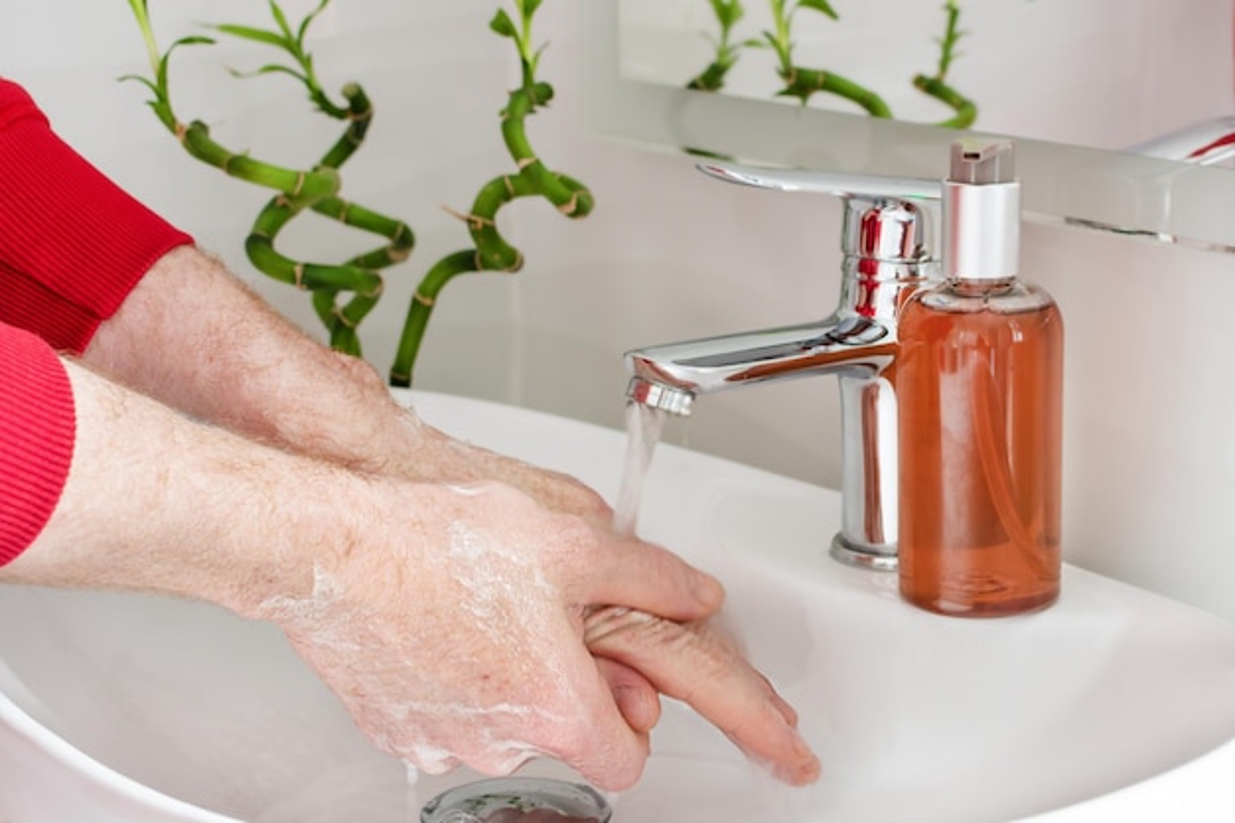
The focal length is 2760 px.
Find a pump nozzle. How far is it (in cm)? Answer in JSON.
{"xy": [981, 212], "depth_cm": 99.5}
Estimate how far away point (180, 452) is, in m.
0.960
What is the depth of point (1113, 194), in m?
1.061
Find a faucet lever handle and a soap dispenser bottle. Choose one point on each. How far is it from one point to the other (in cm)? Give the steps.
Faucet lever handle: at (827, 182), depth ~ 104.6 cm
Soap dispenser bottle: at (979, 409), depth ~ 102.9 cm
Gap in the image plane ~ 10.2 cm
Depth gap = 104.6 - 102.9 = 1.7 cm
Straight-line distance = sqrt(gap in the image plane**2 + depth gap**2) = sqrt(10.2**2 + 1.7**2) = 10.3 cm
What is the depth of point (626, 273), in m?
1.374
